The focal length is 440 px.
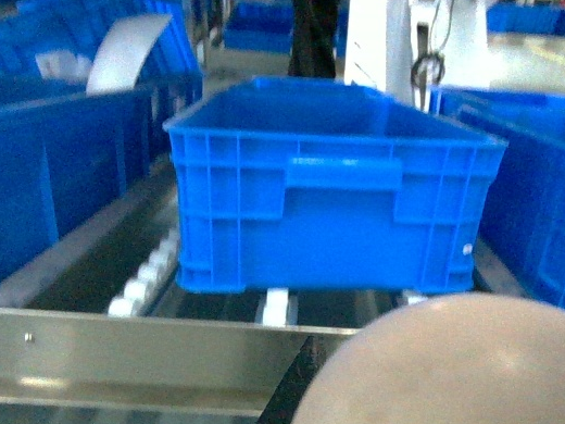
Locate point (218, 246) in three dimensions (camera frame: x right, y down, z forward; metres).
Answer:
(-0.061, 0.034, 0.431)

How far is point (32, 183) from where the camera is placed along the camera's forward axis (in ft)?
1.533

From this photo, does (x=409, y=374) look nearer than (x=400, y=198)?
Yes

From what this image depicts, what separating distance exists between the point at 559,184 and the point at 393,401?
18.42 inches

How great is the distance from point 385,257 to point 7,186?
1.198 feet

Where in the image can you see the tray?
(343,225)

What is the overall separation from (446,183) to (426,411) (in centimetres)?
37.6

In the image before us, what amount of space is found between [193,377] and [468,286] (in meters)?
0.293

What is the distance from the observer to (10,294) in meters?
0.409

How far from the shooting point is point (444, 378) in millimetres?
67

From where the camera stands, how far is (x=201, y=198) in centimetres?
41.5

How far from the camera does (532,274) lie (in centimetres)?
47.0

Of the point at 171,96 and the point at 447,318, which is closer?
the point at 447,318

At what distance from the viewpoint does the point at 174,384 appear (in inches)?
15.51

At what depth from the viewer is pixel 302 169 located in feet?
1.298

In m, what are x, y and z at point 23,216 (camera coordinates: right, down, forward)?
(-0.257, 0.006, 0.459)

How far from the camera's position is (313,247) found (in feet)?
1.411
